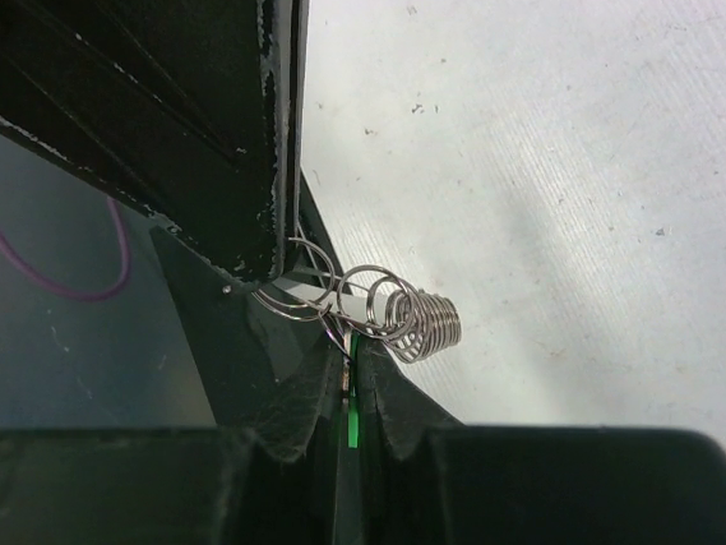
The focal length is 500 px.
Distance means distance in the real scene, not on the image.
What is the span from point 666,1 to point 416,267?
0.256 metres

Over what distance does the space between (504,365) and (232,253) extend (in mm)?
294

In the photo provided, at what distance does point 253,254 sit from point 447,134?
308mm

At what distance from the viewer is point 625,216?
35.1cm

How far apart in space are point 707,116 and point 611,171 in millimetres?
69

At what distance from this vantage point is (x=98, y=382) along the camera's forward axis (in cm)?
47.9

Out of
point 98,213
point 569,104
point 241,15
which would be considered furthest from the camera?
point 98,213

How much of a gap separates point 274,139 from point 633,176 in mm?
329

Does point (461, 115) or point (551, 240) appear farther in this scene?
point (461, 115)

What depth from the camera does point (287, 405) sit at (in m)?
0.088

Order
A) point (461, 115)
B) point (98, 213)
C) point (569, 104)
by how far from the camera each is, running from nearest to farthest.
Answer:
point (569, 104)
point (461, 115)
point (98, 213)

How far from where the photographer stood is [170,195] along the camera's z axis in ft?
0.353

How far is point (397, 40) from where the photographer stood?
41.2 cm

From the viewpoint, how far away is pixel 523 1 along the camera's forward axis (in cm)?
38.3

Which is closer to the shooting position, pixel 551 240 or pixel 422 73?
pixel 551 240

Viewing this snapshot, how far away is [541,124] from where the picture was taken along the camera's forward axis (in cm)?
37.3

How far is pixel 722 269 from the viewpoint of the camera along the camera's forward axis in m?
0.331

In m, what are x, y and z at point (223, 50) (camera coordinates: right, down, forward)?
(-0.024, -0.039, 0.088)

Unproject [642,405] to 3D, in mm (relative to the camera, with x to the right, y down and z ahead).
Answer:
(191, 91, 340)

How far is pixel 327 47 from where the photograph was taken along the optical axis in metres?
0.430

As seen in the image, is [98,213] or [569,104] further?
[98,213]

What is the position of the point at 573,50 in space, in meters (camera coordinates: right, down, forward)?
(0.155, -0.163, 0.370)

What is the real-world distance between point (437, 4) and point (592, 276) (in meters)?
0.246
